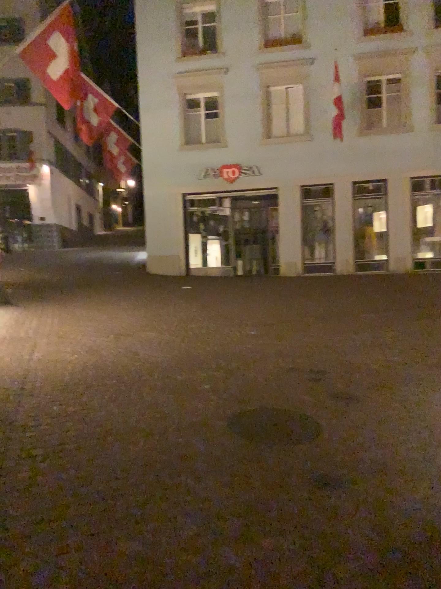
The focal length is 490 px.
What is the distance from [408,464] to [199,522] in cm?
145

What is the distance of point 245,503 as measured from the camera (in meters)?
2.67

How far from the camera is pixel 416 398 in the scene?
422cm

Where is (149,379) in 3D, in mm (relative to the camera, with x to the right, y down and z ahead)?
(-689, 897, 4801)

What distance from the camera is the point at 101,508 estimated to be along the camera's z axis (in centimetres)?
263

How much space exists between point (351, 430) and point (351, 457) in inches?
17.0

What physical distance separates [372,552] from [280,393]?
2.16m

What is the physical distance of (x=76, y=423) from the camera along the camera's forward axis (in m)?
3.75

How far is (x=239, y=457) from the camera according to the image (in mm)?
3211

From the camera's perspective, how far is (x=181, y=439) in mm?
3482

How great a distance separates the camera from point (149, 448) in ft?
10.9

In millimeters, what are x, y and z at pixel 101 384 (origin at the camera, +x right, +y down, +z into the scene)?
(-1126, 913, 4652)

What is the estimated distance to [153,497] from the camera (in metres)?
2.74

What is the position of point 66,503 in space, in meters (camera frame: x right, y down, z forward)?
(-0.84, 1.18, 2.67)

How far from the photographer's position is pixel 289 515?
8.40 feet
